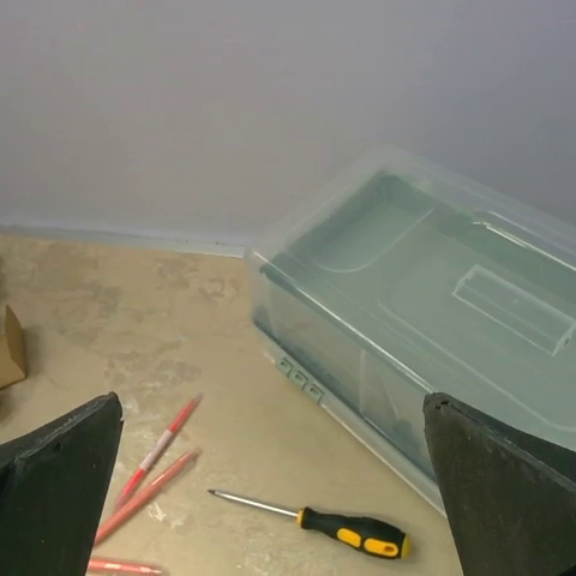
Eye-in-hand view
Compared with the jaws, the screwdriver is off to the right.
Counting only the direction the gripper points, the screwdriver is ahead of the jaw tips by 7.6 centimetres.
